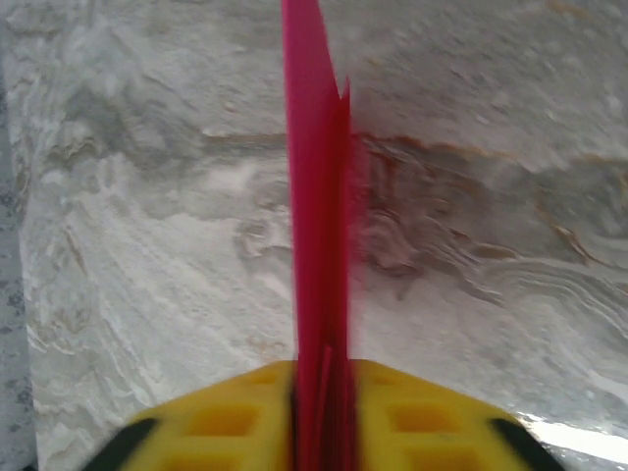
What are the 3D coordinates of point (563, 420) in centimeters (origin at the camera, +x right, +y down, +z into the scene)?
(8.7, 6.5, 13.5)

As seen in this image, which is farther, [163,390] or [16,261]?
[16,261]

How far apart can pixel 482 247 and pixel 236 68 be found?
0.153 metres

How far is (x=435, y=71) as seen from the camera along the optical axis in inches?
5.88

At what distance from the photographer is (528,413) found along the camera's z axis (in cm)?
14.1

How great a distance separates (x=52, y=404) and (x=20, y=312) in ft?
0.378

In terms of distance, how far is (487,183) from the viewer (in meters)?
0.143

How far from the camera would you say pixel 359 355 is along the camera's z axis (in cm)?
17.8

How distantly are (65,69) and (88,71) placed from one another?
0.120 ft

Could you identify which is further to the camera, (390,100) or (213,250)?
(213,250)

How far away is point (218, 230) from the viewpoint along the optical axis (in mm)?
222

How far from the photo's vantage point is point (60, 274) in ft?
1.100

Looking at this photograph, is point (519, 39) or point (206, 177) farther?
point (206, 177)

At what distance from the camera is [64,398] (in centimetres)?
35.0

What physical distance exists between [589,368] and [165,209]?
233 mm

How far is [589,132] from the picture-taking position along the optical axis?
125 millimetres

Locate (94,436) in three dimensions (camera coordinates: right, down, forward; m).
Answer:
(-0.191, 0.171, 0.325)

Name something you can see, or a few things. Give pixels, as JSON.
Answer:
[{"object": "folded pink paper", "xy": [316, 226]}]
